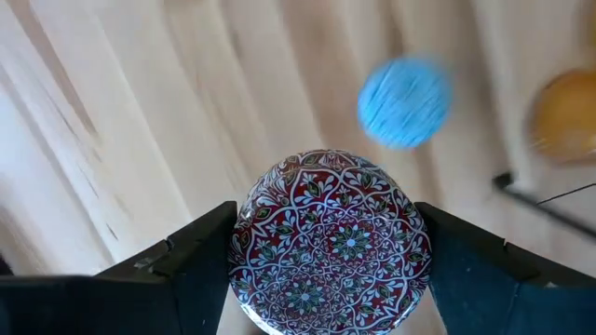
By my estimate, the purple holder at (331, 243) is 9 centimetres from the camera.
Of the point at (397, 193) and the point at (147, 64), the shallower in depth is the point at (397, 193).
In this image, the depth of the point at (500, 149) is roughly 26 centimetres.
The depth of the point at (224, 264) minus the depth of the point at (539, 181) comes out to -13 centimetres.
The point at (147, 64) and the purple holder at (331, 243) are 23 centimetres apart.
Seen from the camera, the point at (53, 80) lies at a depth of 24 centimetres.
